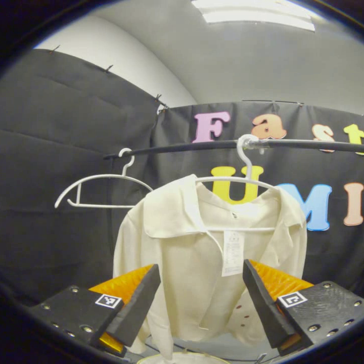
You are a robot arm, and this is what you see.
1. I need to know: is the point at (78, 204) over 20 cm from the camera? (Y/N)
Y
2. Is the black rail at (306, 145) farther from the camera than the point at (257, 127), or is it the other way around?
The point at (257, 127)
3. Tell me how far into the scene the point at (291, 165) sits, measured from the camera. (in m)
0.818 m
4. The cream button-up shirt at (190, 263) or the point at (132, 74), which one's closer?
The cream button-up shirt at (190, 263)
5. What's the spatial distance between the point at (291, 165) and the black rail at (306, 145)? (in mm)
734 mm
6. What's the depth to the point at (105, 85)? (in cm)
91.9 cm
